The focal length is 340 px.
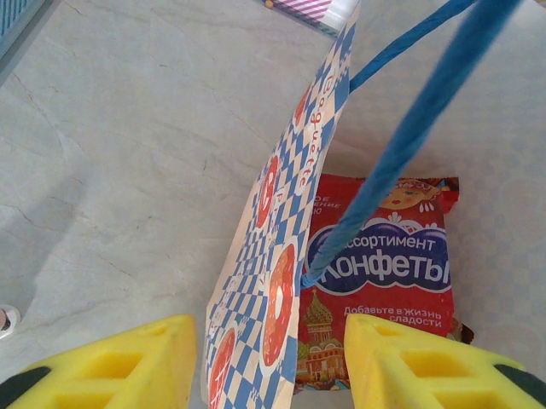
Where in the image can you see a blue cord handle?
(402, 145)

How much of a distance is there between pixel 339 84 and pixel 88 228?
0.301 metres

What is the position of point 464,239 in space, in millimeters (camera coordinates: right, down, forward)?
(183, 31, 310)

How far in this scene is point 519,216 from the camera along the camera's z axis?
0.868 ft

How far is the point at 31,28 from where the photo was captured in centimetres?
38.0

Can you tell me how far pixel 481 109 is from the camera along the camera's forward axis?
0.944ft

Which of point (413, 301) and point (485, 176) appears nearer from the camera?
point (413, 301)

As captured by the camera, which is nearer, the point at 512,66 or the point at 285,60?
the point at 512,66

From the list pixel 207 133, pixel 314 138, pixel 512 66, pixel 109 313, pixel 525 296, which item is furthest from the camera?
pixel 207 133

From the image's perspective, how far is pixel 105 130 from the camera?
14.28 inches

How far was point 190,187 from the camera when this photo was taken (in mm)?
372

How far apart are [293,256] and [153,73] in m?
0.354

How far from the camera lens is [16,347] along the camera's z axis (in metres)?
0.293

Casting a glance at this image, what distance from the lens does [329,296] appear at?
11.36 inches

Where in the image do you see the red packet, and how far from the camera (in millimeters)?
[388, 273], 274 millimeters

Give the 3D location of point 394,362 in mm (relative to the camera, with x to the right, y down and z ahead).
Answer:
(24, 30, 64)

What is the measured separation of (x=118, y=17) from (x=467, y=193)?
0.437 metres

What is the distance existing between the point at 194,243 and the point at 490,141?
0.966ft

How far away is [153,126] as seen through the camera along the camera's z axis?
14.90 inches
